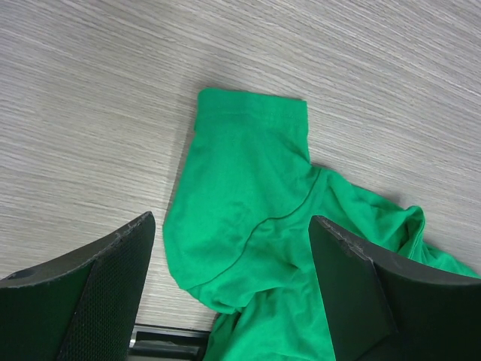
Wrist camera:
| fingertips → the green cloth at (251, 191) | 12 centimetres |
